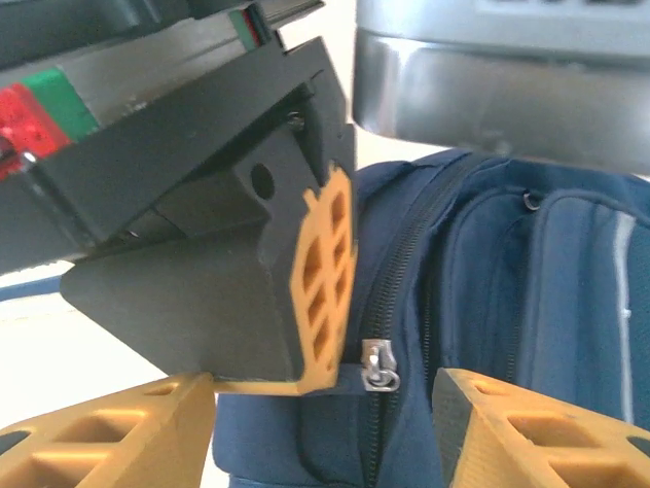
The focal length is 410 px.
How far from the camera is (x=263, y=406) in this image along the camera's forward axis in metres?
0.120

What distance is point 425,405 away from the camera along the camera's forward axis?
12.9cm

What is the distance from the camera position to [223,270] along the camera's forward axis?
68 millimetres

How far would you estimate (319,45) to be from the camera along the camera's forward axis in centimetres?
8.9

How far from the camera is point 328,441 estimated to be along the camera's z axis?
4.65 inches

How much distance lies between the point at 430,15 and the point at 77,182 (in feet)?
0.134

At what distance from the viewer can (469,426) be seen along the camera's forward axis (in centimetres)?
7.5

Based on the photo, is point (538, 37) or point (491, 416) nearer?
point (538, 37)

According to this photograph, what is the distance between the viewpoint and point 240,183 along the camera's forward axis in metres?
0.063

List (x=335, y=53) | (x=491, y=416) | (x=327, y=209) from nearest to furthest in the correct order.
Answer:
(x=491, y=416) → (x=327, y=209) → (x=335, y=53)

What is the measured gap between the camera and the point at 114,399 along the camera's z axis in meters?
0.075

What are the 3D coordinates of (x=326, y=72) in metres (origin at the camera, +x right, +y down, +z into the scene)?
(0.000, -0.038, 0.090)

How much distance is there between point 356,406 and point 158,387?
61mm

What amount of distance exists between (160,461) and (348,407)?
0.211ft

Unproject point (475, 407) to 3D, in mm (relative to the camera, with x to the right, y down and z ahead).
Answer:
(27, 29, 73)

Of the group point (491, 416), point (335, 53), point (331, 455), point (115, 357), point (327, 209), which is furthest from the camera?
point (335, 53)

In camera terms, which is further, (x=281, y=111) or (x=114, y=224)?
(x=281, y=111)

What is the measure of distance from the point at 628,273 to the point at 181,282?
0.755ft

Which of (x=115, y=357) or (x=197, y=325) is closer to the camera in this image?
(x=197, y=325)

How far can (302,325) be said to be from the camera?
82 mm

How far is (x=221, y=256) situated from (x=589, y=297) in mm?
199

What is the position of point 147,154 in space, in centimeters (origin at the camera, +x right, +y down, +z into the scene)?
(-2.0, -1.0, 4.6)

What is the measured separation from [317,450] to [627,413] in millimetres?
144
